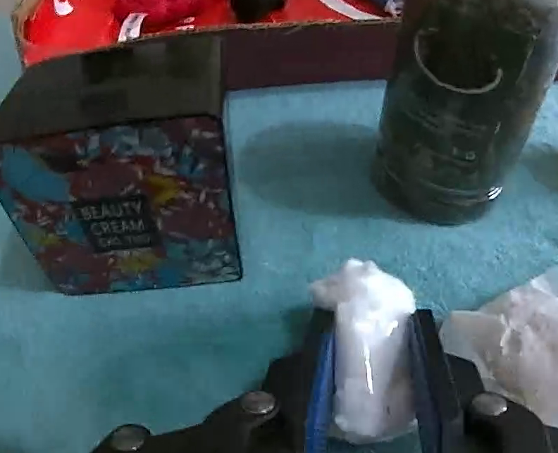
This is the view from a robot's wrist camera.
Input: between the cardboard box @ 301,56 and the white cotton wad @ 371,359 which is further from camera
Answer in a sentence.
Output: It would be the cardboard box.
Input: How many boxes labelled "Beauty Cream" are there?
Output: There is one box labelled "Beauty Cream".
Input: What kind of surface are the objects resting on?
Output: They are resting on a plain blue-green surface.
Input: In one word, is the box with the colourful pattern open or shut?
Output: Shut
